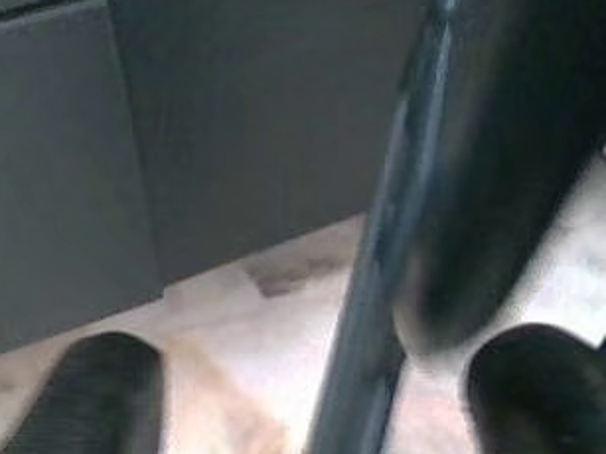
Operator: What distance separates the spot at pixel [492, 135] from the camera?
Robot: The distance between the lens and the spot at pixel [492, 135] is 6.1 centimetres.
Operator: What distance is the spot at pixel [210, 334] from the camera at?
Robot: The depth of the spot at pixel [210, 334] is 99.1 centimetres.
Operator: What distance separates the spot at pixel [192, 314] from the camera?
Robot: Measured from the camera, the spot at pixel [192, 314] is 101.1 centimetres away.
